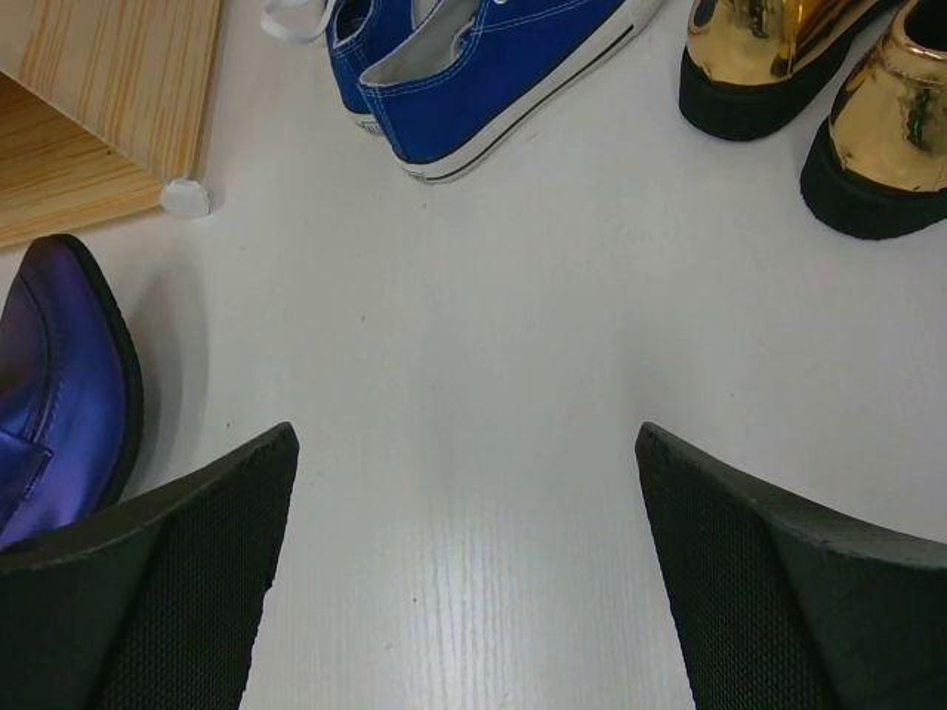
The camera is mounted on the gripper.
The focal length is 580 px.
**How deep is the purple shoe at (70, 373) relative to the fingertips, in the gripper's pointing direction? A rough figure will do.**
Approximately 0.14 m.

**How deep is the shiny gold black-soled shoe at (876, 166) relative to the fingertips, in the gripper's pointing direction? A rough figure will do.**
Approximately 0.15 m.

**How deep is the blue sneaker at (484, 62) relative to the fingertips, in the gripper's pointing direction? A rough figure will do.**
Approximately 0.28 m.

**Does the shiny gold black-soled shoe at (876, 166) lie left or right of the jaws?**
Right.

